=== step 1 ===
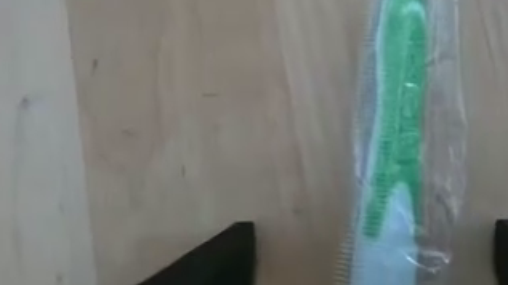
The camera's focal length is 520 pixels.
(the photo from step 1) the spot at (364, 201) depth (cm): 10.1
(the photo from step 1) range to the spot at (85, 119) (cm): 11.1
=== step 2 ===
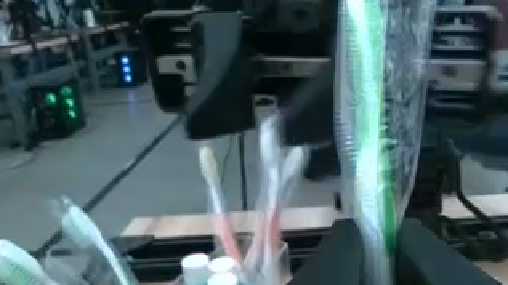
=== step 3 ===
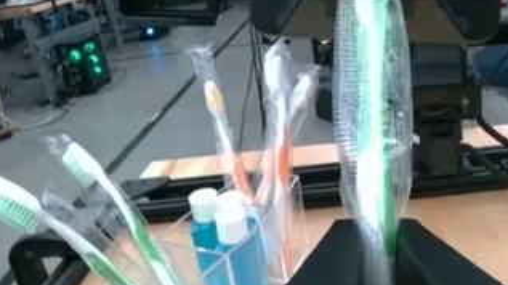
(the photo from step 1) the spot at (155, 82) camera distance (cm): 11.0
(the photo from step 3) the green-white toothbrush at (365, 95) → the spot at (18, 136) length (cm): 416.4
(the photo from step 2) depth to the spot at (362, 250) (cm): 8.9
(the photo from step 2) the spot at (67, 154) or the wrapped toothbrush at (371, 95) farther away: spot at (67, 154)
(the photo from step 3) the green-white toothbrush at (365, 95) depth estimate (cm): 10.4
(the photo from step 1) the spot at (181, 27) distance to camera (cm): 11.1
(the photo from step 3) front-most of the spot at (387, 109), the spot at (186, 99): spot at (387, 109)
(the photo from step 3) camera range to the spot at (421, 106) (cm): 52.0
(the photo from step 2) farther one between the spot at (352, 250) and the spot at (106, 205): spot at (106, 205)
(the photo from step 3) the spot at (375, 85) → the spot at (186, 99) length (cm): 396.9
